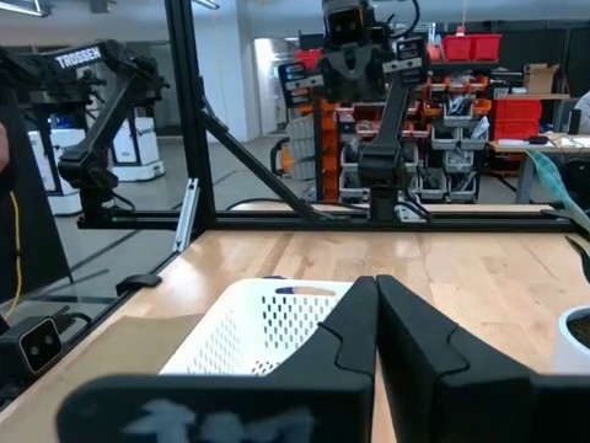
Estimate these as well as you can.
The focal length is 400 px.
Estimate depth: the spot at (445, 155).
206.1 cm
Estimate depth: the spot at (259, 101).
494.2 cm
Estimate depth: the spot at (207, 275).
59.3 cm
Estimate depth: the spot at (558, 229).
67.1 cm
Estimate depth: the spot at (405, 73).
49.2 cm
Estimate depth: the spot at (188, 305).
51.5 cm
